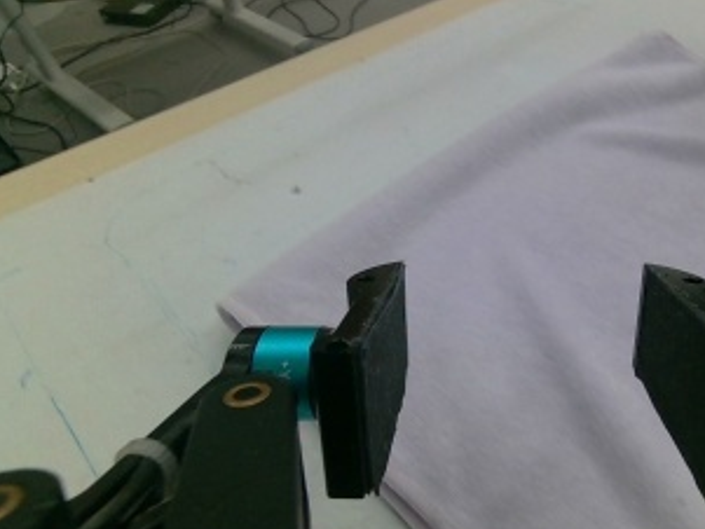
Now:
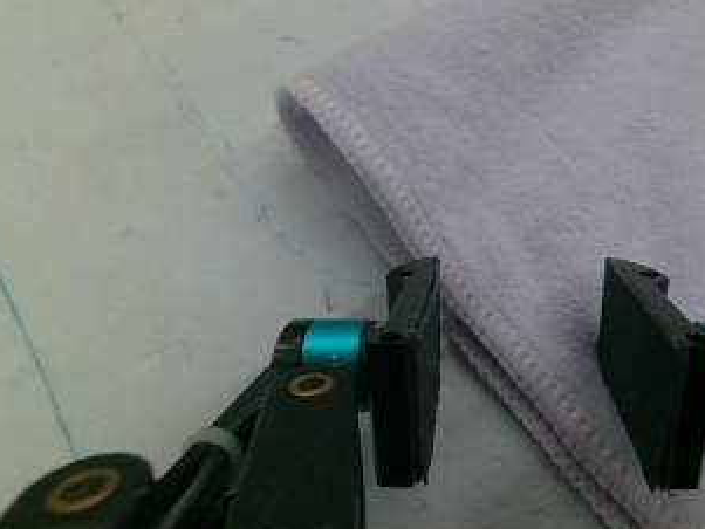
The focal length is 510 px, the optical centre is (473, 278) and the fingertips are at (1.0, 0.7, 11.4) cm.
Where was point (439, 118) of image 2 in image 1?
[306, 305]
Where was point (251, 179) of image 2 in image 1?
[207, 351]
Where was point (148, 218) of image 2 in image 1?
[149, 381]
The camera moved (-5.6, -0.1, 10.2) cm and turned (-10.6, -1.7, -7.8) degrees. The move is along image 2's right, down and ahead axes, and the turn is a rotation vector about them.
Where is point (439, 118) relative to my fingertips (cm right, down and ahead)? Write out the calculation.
In image 1: (306, 305)
Lens distortion: small
Corrected for the turn = (306, 305) rotated by (10.6, 1.7, 7.8) degrees = (325, 189)
Shift in x = 325 - 439 = -114 px
Pixels from centre = 325 - 473 = -148 px
Depth = (focal length * move right - pixels from centre * move ahead) / shift = (510 * (-5.6) - (-148) * 10.2) / (-114) = (-2856 - (-1509.6)) / (-114) = -1346.4 / (-114) = 11.8 cm
Right of the camera = (x - centre x) * depth / focal length = (439 - 473) * 11.8 / 510 = -0.8 cm
Down from the camera = (y - centre y) * depth / focal length = (118 - 278) * 11.8 / 510 = -3.7 cm
From the fingertips = (right, down, depth) - fingertips = (-0.8, -3.7, 11.8) - (1.0, 0.7, 11.4) = (-1.8, -4.4, 0.4) cm
Is that point where the fingertips would close? no
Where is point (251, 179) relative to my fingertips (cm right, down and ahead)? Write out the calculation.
In image 1: (207, 351)
Lens distortion: small
Corrected for the turn = (207, 351) rotated by (10.6, 1.7, 7.8) degrees = (226, 221)
Shift in y = 221 - 179 = 42 px
Pixels from centre = 221 - 278 = -57 px
Depth = (focal length * move down - pixels from centre * move ahead) / shift = (510 * (-0.1) - (-57) * 10.2) / 42 = (-51 - (-581.4)) / 42 = 530.4 / 42 = 12.6 cm
Right of the camera = (x - centre x) * depth / focal length = (251 - 473) * 12.6 / 510 = -5.5 cm
Down from the camera = (y - centre y) * depth / focal length = (179 - 278) * 12.6 / 510 = -2.4 cm
From the fingertips = (right, down, depth) - fingertips = (-5.5, -2.4, 12.6) - (1.0, 0.7, 11.4) = (-6.5, -3.1, 1.2) cm
Is that point where the fingertips would close? no
